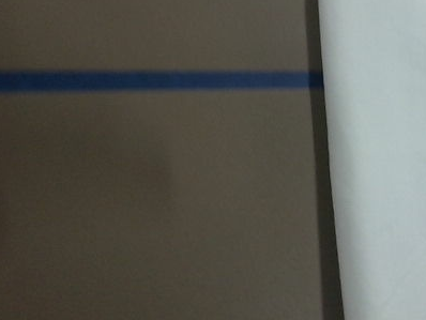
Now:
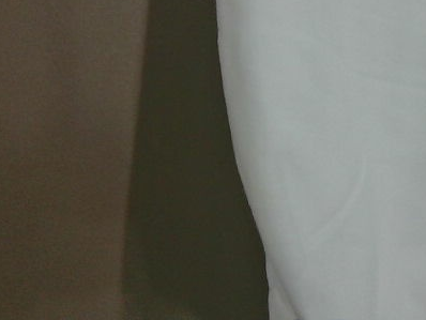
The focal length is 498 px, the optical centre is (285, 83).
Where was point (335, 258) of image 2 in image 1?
out of view
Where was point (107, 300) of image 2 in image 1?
out of view
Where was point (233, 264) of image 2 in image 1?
out of view
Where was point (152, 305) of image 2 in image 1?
out of view
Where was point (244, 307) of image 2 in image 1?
out of view
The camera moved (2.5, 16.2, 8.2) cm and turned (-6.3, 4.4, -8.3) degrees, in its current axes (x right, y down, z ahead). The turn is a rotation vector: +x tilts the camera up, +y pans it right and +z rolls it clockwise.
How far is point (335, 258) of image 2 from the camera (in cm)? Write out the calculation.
Match in image 1: out of view, so can't triangulate
Depth: about 18.9 cm
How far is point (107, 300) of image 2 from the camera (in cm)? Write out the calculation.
Match in image 1: out of view, so can't triangulate
Depth: about 16.4 cm
